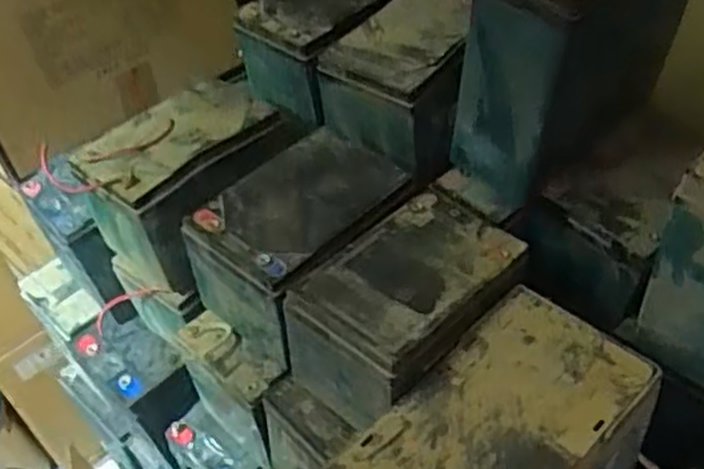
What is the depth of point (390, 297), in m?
0.50
